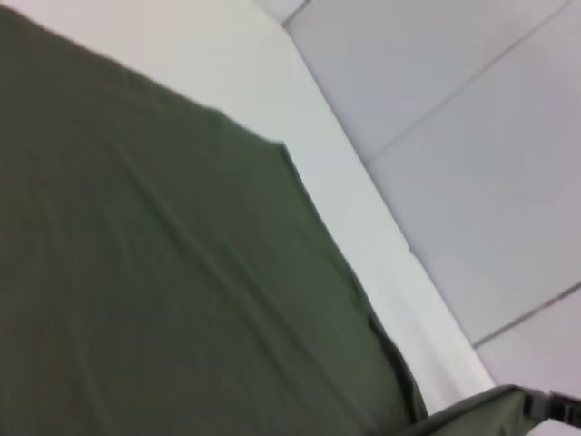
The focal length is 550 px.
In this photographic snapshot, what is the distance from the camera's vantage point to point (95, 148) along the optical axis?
0.407m

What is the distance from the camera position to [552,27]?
0.866 meters

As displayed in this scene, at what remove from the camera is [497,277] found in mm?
863

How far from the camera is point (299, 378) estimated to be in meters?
0.435

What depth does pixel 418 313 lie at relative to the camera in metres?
0.766

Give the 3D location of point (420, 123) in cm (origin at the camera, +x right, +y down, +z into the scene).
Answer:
(23.8, -17.2, 96.8)

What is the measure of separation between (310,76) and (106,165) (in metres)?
0.764

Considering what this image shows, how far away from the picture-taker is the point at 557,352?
80.4 centimetres

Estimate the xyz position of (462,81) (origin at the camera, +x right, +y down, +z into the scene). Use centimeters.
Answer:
(29.9, -23.6, 93.5)

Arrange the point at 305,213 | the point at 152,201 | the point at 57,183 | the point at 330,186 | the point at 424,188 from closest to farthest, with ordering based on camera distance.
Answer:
1. the point at 57,183
2. the point at 152,201
3. the point at 305,213
4. the point at 330,186
5. the point at 424,188

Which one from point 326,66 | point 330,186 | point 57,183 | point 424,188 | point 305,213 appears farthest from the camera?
point 326,66

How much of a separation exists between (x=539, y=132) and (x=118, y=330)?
752 mm

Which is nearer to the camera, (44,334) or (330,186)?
(44,334)

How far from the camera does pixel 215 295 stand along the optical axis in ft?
1.360

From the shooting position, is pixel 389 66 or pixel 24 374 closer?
pixel 24 374

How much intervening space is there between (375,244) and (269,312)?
37.2 centimetres

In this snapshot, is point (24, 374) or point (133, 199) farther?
point (133, 199)

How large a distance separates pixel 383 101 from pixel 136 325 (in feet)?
2.572

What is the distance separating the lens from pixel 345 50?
3.514ft

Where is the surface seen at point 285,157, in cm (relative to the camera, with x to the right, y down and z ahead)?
(0.1, -8.2, 70.4)

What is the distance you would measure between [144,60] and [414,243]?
0.566 metres

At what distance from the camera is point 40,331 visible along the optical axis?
0.280 meters

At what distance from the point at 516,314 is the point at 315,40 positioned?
0.641 meters
